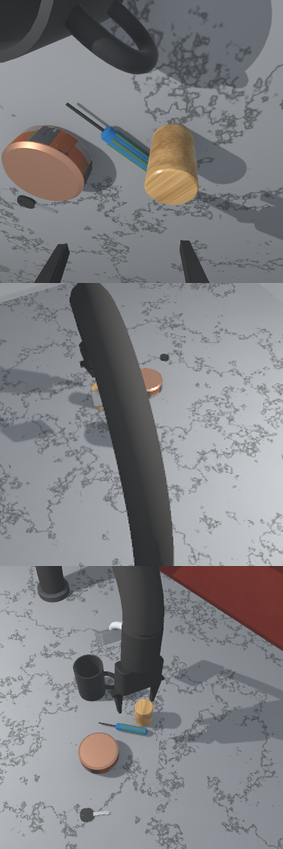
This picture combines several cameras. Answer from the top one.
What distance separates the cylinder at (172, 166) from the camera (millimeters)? approx. 137 millimeters
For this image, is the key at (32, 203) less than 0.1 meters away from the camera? nope
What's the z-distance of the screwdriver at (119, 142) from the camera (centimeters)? approx. 18.6 centimeters
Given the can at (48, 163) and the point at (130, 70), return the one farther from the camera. the can at (48, 163)
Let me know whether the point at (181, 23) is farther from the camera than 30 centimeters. nope
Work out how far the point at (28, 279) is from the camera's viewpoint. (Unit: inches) approx. 21.4 inches
